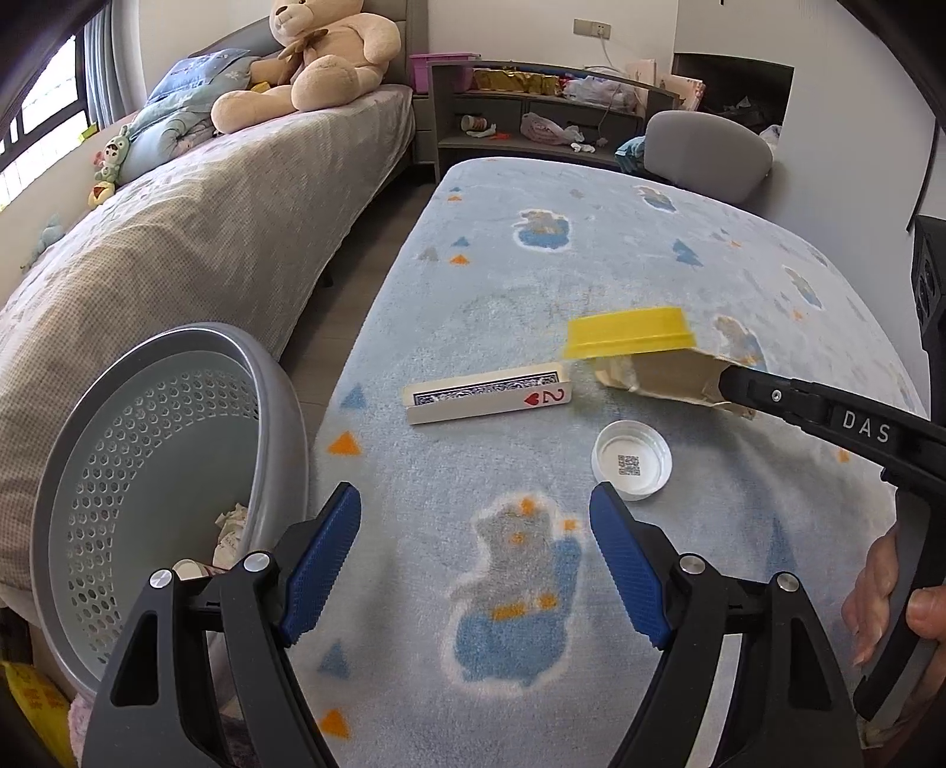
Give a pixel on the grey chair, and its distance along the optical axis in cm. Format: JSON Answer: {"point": [706, 147], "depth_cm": 55.3}
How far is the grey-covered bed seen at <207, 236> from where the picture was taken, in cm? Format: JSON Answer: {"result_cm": 42.6}
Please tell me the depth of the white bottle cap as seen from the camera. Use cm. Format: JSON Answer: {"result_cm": 16.8}
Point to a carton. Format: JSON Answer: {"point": [661, 375]}
